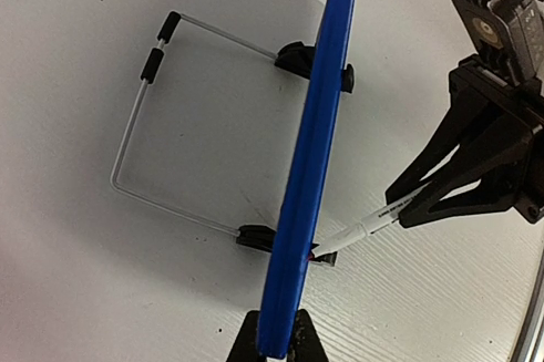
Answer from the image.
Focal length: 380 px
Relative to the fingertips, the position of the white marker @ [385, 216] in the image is higher.
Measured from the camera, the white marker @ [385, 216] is 19.5 cm away.
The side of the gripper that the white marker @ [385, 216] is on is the right.
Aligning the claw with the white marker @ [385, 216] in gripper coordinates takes 5.5 cm right and 3.8 cm down.
